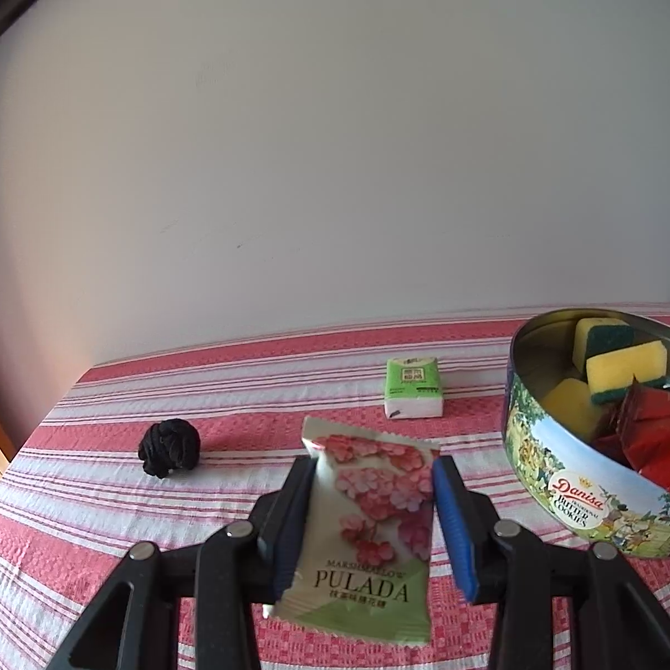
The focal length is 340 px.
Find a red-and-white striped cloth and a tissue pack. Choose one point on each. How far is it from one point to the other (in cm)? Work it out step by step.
Red-and-white striped cloth: pixel (106, 527), depth ≈ 19.3 cm
Tissue pack: pixel (414, 388), depth ≈ 28.3 cm
Offset across the image ≈ 27.5 cm
Depth offset = 28.3 − 19.3 = 9.0 cm
Total distance = √(offset across the image² + depth offset²) = √(27.5² + 9.0²) = 28.9 cm
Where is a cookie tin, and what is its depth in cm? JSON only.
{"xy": [577, 488], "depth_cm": 16.7}
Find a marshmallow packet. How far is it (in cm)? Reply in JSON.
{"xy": [367, 521], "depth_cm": 10.3}
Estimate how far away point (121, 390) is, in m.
0.378
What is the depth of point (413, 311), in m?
0.477
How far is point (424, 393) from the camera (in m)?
0.278
